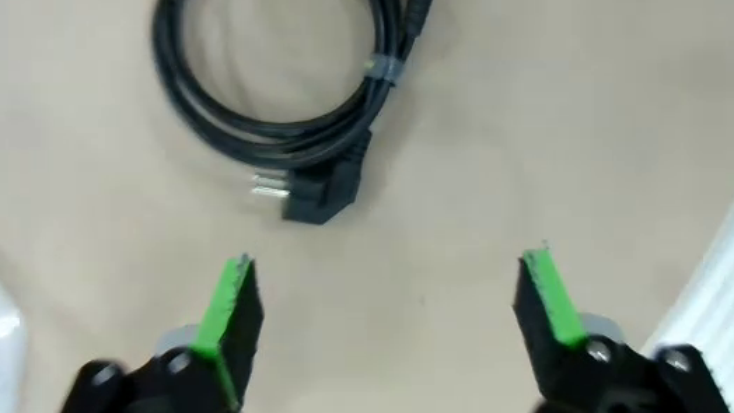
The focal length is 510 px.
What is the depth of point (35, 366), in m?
0.328
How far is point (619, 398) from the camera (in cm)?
9.3
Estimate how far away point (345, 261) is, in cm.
29.6
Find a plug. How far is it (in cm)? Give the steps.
Pixel: (322, 189)
Edges: (313, 166), (334, 216)
Apparent size = √((334 − 313)² + (216 − 166)²) = 54 px
Real size ≈ 3.1 cm
Depth = focal length × real size ÷ apparent size = 510 × 3.1 ÷ 54 = 29.3 cm
